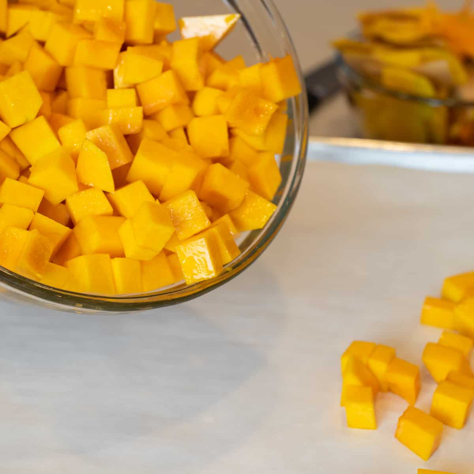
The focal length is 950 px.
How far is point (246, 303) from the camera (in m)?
0.448
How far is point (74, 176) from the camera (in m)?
0.372
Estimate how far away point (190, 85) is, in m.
0.412
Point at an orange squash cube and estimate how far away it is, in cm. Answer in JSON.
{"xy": [208, 29], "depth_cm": 43.3}
